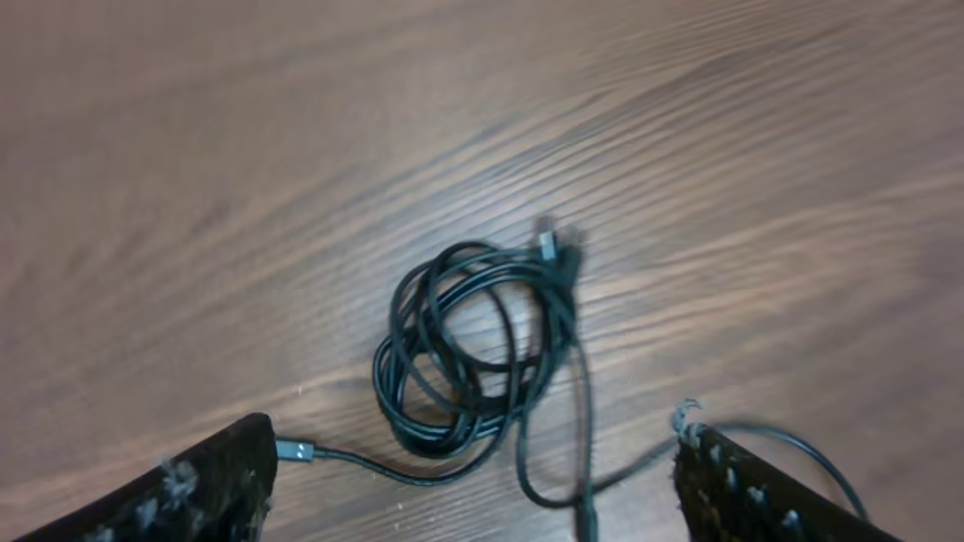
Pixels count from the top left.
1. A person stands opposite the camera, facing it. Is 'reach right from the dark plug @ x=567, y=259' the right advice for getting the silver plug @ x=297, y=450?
yes
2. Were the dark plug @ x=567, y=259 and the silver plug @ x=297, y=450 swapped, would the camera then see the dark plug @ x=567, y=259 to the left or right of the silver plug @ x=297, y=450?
left
